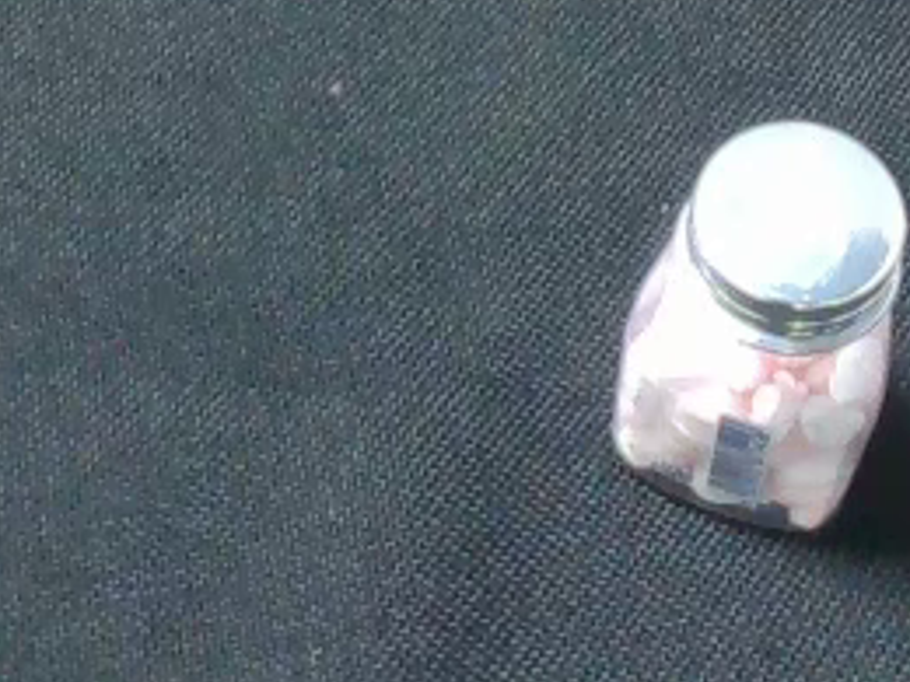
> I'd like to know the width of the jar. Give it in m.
approximately 0.038 m
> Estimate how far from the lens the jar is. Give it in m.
approximately 0.309 m
